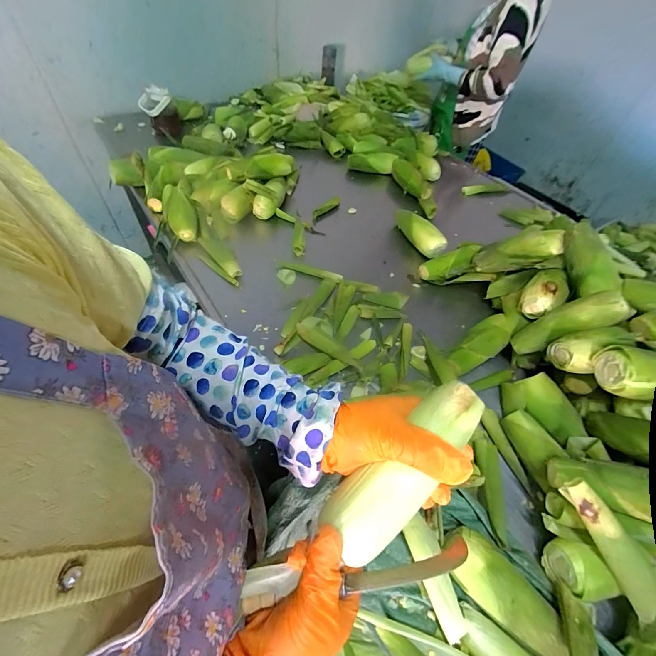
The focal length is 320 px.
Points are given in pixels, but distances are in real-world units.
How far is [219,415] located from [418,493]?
0.21 meters

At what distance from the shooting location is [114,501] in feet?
0.57

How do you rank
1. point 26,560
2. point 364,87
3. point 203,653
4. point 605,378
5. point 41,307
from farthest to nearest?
point 364,87
point 605,378
point 203,653
point 41,307
point 26,560

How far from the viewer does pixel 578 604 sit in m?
0.41

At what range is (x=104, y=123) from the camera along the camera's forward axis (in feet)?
3.99

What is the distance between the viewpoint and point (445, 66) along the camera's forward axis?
1460 millimetres

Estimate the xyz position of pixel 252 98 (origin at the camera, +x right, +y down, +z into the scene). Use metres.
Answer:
(-0.350, -1.071, 1.470)

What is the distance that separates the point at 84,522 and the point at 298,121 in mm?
1486

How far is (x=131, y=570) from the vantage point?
17.8cm

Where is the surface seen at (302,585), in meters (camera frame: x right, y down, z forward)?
(-0.021, 0.211, 0.258)

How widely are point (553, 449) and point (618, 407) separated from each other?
145 mm

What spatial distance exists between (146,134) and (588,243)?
151.5cm

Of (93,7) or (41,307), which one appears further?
(93,7)

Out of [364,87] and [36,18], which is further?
[364,87]

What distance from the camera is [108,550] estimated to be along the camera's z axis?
16.7 cm

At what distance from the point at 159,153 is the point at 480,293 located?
3.521ft

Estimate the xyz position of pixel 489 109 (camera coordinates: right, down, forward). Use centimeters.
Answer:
(71.5, -96.9, 139.6)

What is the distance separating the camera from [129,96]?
1.22 meters

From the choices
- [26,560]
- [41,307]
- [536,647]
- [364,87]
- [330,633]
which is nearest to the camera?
[26,560]

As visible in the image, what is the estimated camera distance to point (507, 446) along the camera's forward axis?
1.846 ft

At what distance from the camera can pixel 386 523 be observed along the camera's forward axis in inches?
11.08

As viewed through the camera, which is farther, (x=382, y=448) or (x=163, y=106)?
(x=163, y=106)

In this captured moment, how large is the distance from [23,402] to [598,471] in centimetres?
63.1
